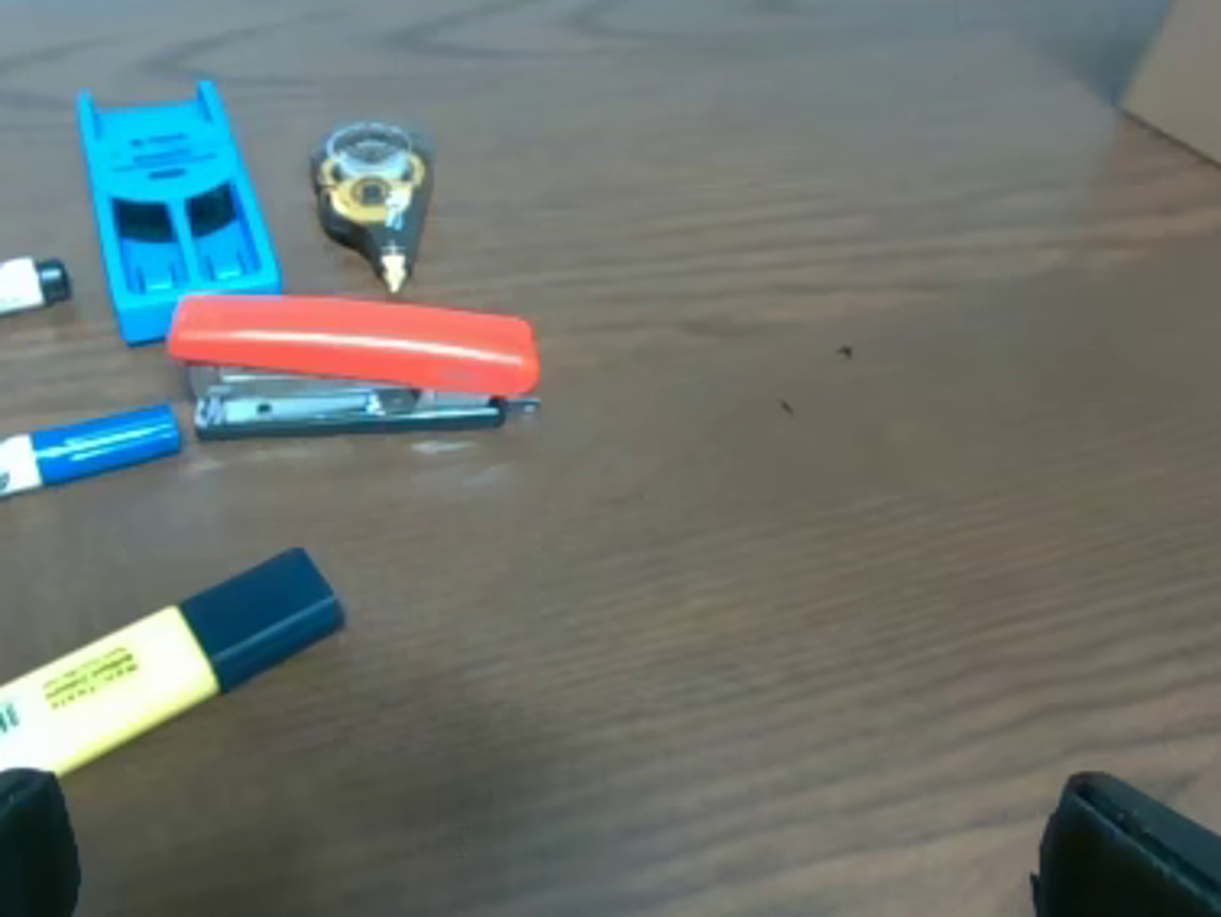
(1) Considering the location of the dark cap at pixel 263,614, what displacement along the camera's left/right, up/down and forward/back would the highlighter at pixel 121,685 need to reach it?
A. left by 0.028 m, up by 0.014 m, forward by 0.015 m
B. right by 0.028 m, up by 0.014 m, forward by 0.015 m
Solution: B
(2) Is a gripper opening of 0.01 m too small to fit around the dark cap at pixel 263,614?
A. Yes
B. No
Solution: A
